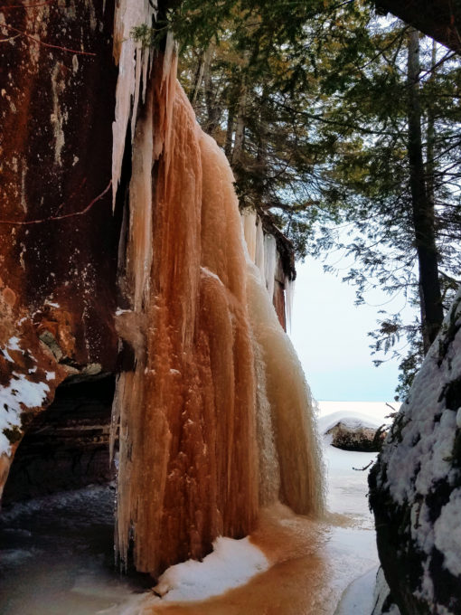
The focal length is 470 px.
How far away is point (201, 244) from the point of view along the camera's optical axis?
5680mm

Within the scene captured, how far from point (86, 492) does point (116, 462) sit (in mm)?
959

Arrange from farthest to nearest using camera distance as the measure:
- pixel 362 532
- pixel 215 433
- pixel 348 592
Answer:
pixel 362 532, pixel 215 433, pixel 348 592

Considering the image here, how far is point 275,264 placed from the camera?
12227 millimetres

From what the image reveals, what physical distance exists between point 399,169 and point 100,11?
4.05 m

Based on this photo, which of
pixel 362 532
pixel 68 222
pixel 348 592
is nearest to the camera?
pixel 348 592

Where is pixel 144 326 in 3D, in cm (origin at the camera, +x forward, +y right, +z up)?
(462, -84, -19)

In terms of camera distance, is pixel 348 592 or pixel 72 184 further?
pixel 72 184

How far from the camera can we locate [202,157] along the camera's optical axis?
6.08 metres

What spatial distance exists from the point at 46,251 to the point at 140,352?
126cm

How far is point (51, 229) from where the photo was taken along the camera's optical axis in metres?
4.05

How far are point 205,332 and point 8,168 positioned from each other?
2.53 meters

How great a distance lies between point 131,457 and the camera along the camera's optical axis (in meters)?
4.35

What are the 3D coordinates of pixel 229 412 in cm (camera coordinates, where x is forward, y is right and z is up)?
(521, -1, -116)

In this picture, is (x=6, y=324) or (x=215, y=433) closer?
(x=6, y=324)

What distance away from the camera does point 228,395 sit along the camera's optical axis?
5230mm

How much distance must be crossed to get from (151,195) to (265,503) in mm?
4128

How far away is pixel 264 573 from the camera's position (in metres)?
4.35

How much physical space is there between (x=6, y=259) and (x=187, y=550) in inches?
120

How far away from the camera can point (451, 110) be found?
565 cm

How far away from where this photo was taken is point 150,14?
497 cm

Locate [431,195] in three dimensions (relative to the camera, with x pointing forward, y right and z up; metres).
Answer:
(7.14, 3.02, 1.68)

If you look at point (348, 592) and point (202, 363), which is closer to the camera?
point (348, 592)
